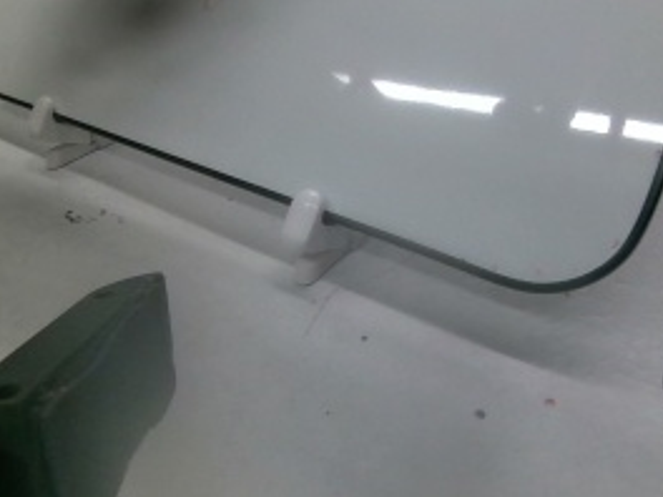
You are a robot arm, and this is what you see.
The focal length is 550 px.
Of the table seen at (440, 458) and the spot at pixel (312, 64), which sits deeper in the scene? The spot at pixel (312, 64)
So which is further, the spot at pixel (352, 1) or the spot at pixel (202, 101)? The spot at pixel (202, 101)
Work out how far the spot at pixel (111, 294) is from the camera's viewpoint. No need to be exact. 9 centimetres
